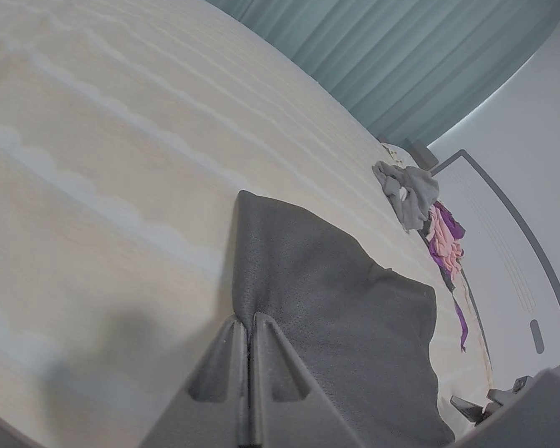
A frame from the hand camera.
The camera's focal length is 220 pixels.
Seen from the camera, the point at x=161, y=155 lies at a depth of 5.1 inches.
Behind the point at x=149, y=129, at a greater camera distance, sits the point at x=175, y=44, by 3.9 inches.
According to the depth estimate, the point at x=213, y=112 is 7.8 inches from the camera.
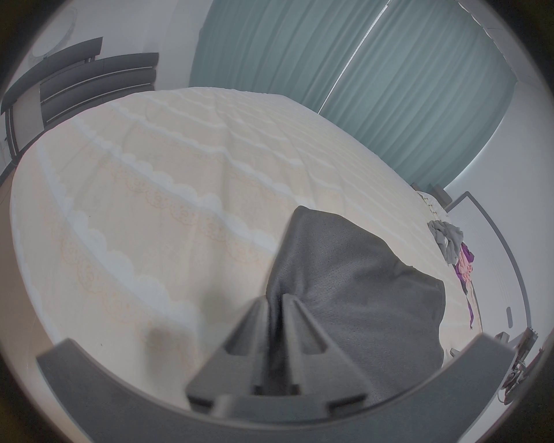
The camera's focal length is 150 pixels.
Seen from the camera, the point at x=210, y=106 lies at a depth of 10.1 inches.
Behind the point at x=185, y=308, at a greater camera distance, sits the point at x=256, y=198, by 3.0 inches.
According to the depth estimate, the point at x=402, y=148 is 44.5 inches from the camera.
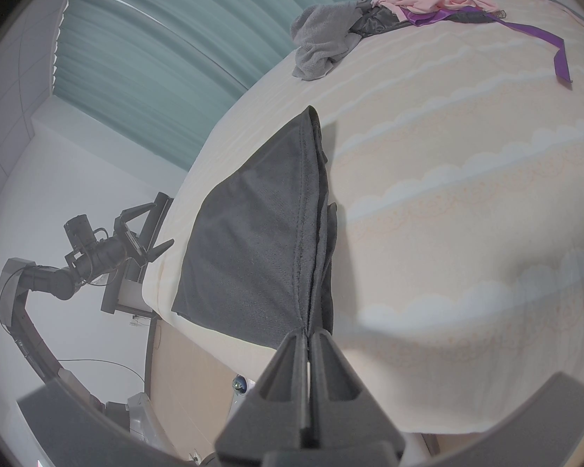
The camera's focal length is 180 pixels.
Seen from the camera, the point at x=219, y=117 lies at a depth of 63.5 inches.
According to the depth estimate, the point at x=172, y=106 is 57.6 inches from the camera.
